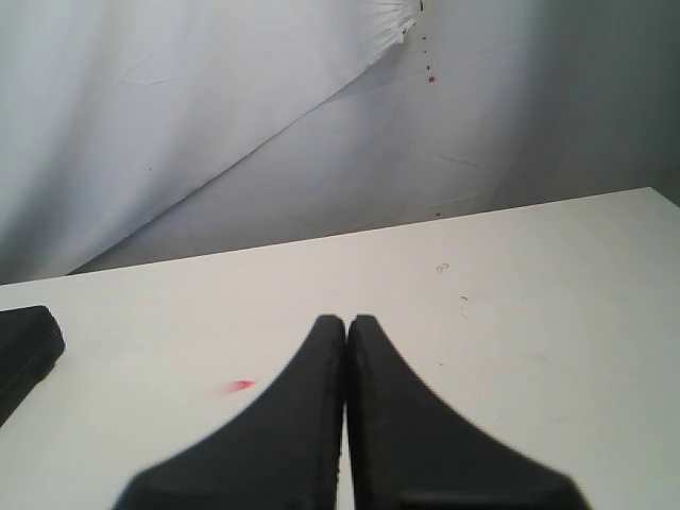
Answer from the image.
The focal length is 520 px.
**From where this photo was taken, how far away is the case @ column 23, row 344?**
about 49cm

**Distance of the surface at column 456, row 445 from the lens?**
about 6cm

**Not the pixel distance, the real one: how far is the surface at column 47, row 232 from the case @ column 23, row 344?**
about 58cm

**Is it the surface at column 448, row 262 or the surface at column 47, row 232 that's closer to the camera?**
the surface at column 448, row 262

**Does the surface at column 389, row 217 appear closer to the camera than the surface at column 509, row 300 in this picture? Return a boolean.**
false

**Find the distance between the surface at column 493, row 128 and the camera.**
about 88cm

